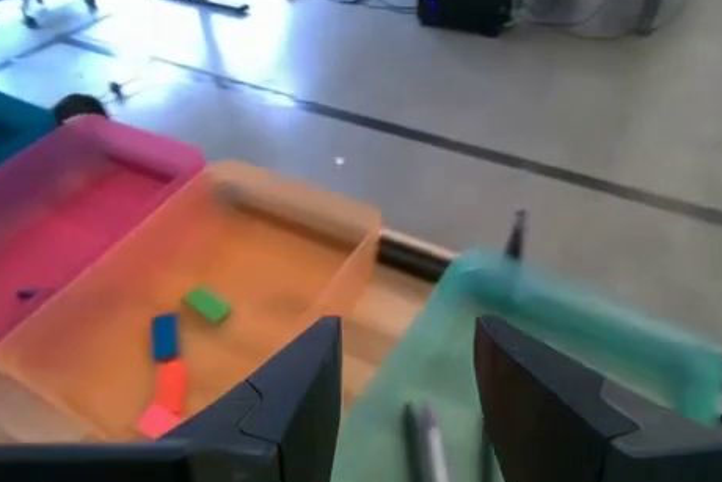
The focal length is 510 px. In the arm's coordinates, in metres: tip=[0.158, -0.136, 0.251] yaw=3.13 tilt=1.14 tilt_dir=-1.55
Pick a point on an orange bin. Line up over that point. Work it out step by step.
Orange bin: pixel (259, 239)
Spot straight below the gripper: below the picture
Error right in the picture ≈ -0.137 m
Error up in the picture ≈ 0.303 m
Picture right, in the arm's axes = (cos(yaw), sin(yaw)) = (cos(3.13), sin(3.13)) = (-1.000, 0.012)
Picture up, in the arm's axes = (-sin(yaw), cos(yaw)) = (-0.012, -1.000)
Move = error right * picture right + error up * picture up = -0.137 * (-1.000, 0.012) + 0.303 * (-0.012, -1.000) = (0.133, -0.305) m
Target = tip + move = (0.158, -0.136) + (0.133, -0.305) = (0.291, -0.441) m
Distance to move = sqrt(0.133^2 + (-0.305)^2) = 0.333 m
Lined up already (within 0.02 m)? 0.333 >= 0.02, so no
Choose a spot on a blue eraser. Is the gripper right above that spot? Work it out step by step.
Blue eraser: pixel (165, 321)
Spot straight below the gripper: below the picture
Error right in the picture ≈ -0.203 m
Error up in the picture ≈ 0.201 m
Picture right, in the arm's axes = (cos(yaw), sin(yaw)) = (cos(3.13), sin(3.13)) = (-1.000, 0.012)
Picture up, in the arm's axes = (-sin(yaw), cos(yaw)) = (-0.012, -1.000)
Move = error right * picture right + error up * picture up = -0.203 * (-1.000, 0.012) + 0.201 * (-0.012, -1.000) = (0.201, -0.203) m
Target = tip + move = (0.158, -0.136) + (0.201, -0.203) = (0.359, -0.339) m
Distance to move = sqrt(0.201^2 + (-0.203)^2) = 0.286 m
Lined up (within 0.02 m)? 0.286 >= 0.02, so no
